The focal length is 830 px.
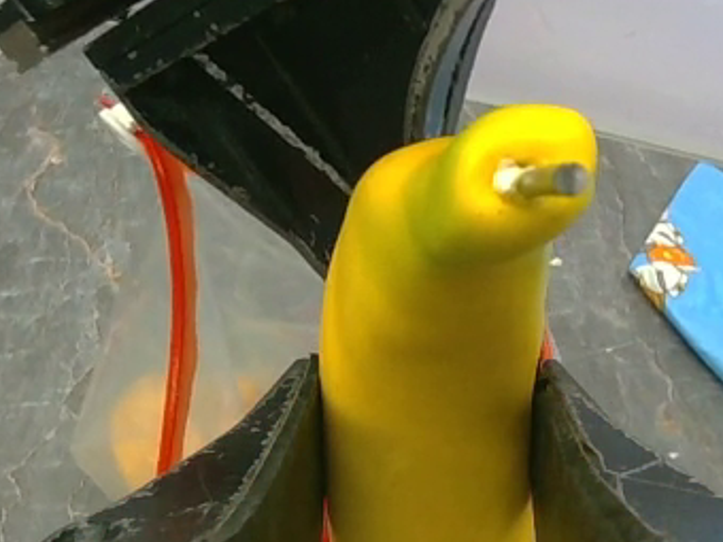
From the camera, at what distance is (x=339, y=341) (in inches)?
4.79

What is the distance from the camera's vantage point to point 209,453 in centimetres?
10.2

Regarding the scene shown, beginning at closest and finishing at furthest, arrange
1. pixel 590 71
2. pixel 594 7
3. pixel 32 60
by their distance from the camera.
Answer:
pixel 32 60
pixel 594 7
pixel 590 71

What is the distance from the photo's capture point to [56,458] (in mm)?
380

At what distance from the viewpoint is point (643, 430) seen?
1.464 feet

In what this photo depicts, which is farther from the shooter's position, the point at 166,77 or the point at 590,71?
the point at 590,71

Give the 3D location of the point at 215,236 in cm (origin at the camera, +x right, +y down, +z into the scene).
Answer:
(-8.2, -1.9, 48.7)

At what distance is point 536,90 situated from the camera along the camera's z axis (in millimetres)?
701

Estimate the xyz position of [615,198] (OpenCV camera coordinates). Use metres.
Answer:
(0.182, -0.052, 0.579)

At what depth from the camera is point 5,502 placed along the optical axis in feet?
1.194

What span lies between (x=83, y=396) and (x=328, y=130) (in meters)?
0.286

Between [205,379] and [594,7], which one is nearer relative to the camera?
[205,379]

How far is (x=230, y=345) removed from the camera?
43.8 centimetres

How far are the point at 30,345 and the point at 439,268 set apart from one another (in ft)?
1.169

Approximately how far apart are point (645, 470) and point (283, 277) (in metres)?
0.391

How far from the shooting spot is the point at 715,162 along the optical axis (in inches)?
25.00

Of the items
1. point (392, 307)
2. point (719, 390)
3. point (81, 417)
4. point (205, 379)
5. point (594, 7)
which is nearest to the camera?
point (392, 307)

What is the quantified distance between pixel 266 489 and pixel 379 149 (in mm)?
84

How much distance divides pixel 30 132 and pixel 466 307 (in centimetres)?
46.5

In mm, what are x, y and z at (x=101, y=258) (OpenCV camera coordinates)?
(-139, -7, 461)

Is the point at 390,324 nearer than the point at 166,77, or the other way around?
the point at 390,324

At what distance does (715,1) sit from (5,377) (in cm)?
55.7

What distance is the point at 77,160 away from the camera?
507mm
